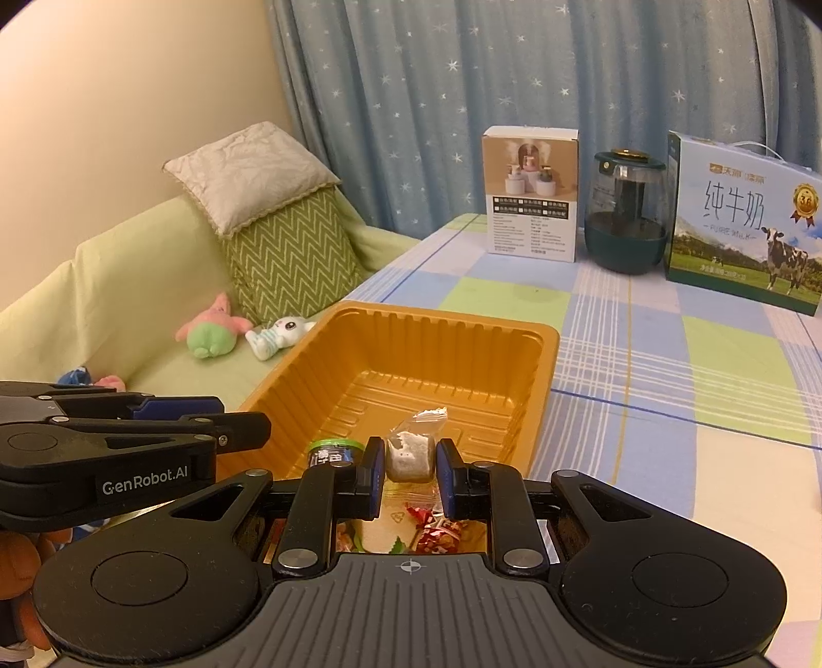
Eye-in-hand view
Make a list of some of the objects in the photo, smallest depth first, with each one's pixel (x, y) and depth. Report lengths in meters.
1. red candy wrapper: [437, 534]; 0.218 m
2. orange plastic bin: [363, 369]; 0.389 m
3. white and brown box: [531, 173]; 0.466 m
4. beige pillow: [245, 176]; 0.977 m
5. white plush toy: [286, 332]; 1.001 m
6. pink green plush toy: [213, 333]; 1.018 m
7. green zigzag pillow: [298, 258]; 1.103 m

